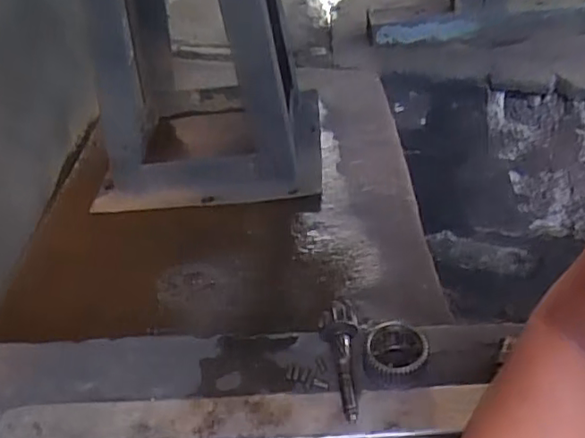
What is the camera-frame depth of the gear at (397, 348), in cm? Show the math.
Edge pixels: (365, 348), (429, 348)
Actual span parallel to the image plane ≈ 6.4 cm
Span in pixels = 429 − 365 = 64 px
Focal length ≈ 600 px
Depth = focal length × actual span ÷ span in pixels = 600 × 6.4 ÷ 64 = 60.0 cm
